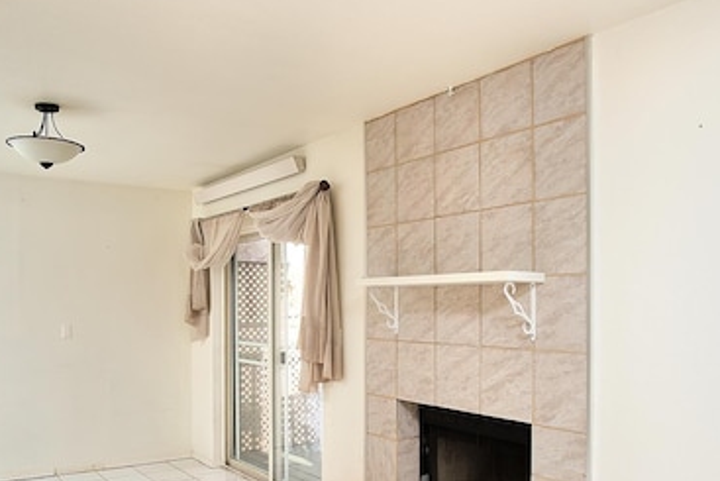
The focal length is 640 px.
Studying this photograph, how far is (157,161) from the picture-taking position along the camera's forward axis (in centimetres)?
476

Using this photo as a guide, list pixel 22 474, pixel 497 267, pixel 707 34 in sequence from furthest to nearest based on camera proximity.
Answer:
1. pixel 22 474
2. pixel 497 267
3. pixel 707 34

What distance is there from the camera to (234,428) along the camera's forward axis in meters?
5.40

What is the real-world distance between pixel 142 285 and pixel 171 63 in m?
3.13

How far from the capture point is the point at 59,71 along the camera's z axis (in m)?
2.97

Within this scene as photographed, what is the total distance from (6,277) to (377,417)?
3328mm

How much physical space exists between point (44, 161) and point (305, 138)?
1552mm

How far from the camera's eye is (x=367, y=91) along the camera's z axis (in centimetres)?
328

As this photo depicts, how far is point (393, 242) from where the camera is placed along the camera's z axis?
352 centimetres

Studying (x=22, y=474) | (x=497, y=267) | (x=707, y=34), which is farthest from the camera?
(x=22, y=474)

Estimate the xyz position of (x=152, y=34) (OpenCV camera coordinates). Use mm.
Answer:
(-816, -795, 2587)

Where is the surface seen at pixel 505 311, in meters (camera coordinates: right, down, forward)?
(0.65, 0.32, 2.84)

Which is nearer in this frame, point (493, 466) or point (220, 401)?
point (493, 466)

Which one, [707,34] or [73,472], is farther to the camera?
[73,472]

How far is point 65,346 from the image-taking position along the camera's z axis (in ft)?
17.1

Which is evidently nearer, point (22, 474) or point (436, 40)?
point (436, 40)

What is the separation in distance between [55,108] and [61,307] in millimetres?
2317

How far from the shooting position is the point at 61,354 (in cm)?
517

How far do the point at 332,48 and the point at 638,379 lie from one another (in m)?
1.78

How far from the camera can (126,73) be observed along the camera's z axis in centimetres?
300

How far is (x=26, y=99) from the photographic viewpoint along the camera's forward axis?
3345mm

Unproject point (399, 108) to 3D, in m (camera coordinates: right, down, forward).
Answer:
(0.21, -0.70, 3.55)

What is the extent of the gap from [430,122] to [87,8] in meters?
1.67
